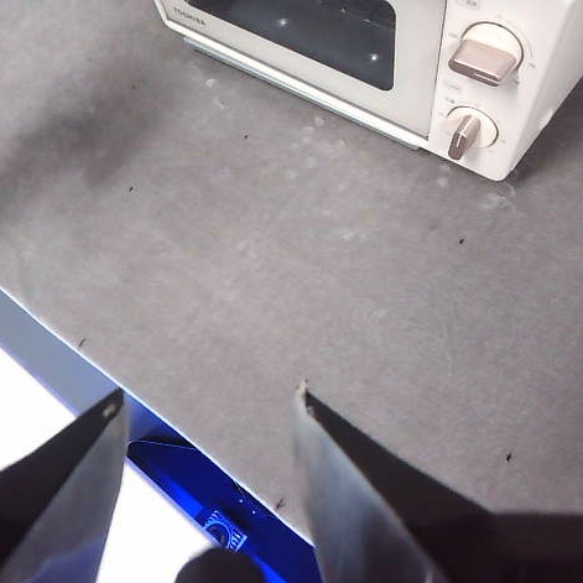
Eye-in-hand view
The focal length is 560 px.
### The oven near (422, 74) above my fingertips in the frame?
Yes.

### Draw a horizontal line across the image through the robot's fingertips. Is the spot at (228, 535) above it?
No.

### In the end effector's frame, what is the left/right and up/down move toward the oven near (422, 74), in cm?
The gripper should go 15 cm right and 7 cm up.

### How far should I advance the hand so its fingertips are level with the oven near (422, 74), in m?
0.30 m in the pointing direction.

